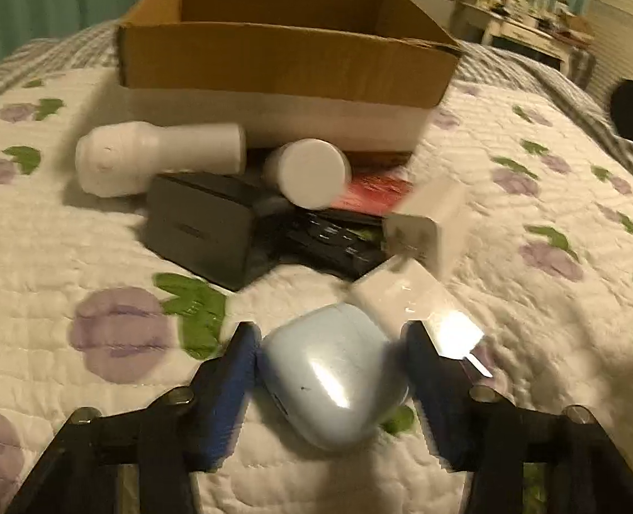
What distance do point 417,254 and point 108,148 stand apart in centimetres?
16.8

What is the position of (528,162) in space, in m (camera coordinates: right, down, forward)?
(0.213, -0.094, 0.288)

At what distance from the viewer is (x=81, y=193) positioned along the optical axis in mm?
175

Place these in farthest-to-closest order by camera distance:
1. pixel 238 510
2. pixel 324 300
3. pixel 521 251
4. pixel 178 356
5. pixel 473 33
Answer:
pixel 473 33, pixel 521 251, pixel 324 300, pixel 178 356, pixel 238 510

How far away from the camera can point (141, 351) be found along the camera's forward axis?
113 millimetres

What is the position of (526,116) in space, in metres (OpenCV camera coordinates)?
(0.279, -0.186, 0.367)

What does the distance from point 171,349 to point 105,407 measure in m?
0.035

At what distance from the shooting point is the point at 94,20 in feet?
3.512

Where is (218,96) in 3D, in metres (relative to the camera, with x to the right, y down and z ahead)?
(-0.058, -0.093, 0.180)

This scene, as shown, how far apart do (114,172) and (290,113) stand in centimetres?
11.0

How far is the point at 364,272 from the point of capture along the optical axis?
0.167m

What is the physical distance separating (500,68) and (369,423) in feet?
1.874

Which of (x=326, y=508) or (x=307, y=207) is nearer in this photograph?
(x=326, y=508)

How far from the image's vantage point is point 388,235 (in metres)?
0.159

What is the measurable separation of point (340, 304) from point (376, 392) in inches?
1.42

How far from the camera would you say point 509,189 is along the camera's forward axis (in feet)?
0.801

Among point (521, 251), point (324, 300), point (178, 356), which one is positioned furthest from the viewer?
point (521, 251)

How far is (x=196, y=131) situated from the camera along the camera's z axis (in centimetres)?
17.8

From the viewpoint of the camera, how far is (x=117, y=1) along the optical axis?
1233mm

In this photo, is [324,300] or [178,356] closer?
[178,356]

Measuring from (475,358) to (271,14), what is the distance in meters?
0.352

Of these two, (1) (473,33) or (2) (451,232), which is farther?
(1) (473,33)

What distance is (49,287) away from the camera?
0.400 feet
